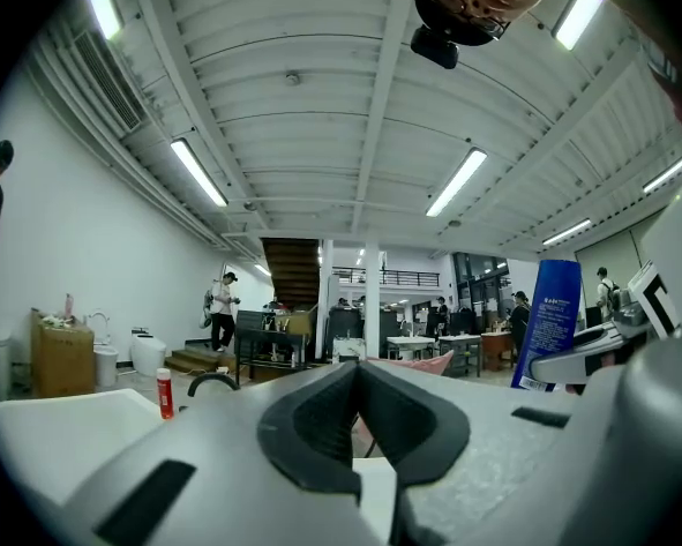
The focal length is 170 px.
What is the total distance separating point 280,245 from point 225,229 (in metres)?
1.390

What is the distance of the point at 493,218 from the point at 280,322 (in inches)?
170.84

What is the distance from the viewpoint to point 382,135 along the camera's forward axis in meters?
1.553

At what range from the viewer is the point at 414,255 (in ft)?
17.367

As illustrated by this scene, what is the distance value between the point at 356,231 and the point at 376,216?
18.92 inches

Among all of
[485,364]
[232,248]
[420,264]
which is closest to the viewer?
[485,364]

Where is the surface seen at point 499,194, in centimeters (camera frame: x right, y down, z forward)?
(218.8, -111.1, 177.4)

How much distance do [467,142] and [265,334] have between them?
3.536m

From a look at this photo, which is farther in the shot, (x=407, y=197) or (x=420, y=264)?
(x=420, y=264)

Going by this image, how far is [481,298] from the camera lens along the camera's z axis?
4.431 meters

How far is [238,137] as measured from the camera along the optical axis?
5.191ft

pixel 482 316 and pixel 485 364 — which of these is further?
pixel 482 316

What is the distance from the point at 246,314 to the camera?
3017 mm

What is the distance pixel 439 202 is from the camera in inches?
79.00

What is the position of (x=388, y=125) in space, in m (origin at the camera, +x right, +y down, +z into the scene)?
(0.459, -1.509, 1.422)

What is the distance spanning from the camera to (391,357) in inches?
114.69

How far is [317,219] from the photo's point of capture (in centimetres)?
330.1

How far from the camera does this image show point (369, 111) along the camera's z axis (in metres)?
1.309

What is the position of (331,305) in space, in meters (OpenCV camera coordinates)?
(-0.226, 0.780, 4.169)

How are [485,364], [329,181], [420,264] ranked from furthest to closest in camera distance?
1. [420,264]
2. [485,364]
3. [329,181]

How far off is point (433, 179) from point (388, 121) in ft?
3.459

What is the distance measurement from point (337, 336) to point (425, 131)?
3.222 m

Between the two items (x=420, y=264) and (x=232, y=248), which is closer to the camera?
(x=232, y=248)
